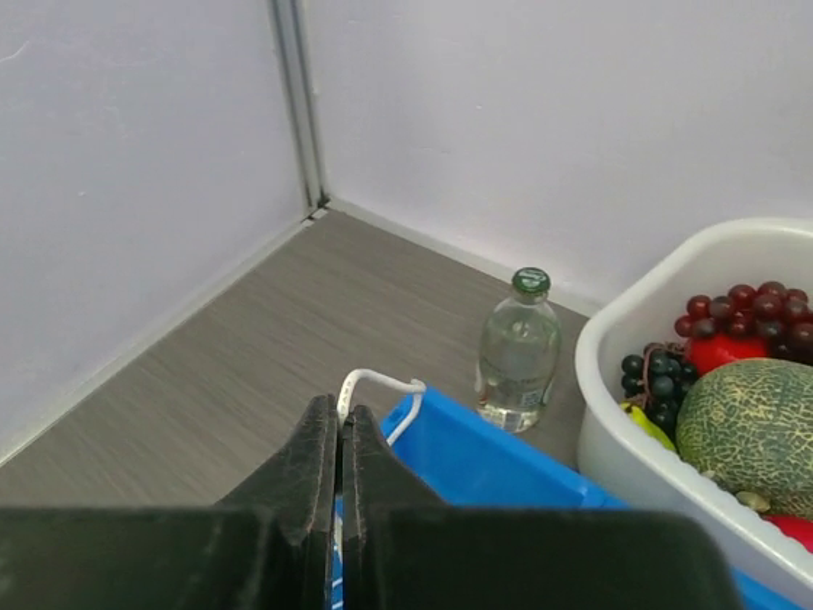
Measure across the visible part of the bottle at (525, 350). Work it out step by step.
Actual size ≈ 6.0 cm
Endpoints: (481, 340), (556, 357)
Size in the image = √((556 - 481)² + (357 - 340)²) = 77 px
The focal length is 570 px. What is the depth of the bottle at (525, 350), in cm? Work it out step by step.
Depth = focal length × actual size / size in the image = 570 × 6.0 / 77 = 44.4 cm
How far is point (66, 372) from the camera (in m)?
0.638
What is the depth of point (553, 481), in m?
0.370
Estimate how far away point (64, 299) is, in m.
0.602
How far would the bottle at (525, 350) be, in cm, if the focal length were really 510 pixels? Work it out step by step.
Depth = focal length × actual size / size in the image = 510 × 6.0 / 77 = 39.7 cm
